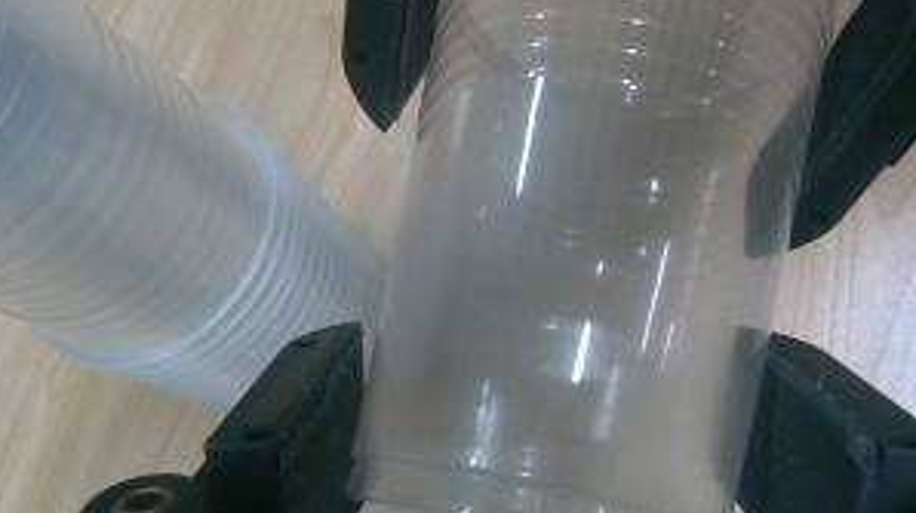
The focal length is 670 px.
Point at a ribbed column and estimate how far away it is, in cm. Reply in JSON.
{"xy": [66, 216], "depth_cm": 11.3}
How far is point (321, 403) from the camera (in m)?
0.083
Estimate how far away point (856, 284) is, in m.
0.213
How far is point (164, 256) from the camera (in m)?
0.131
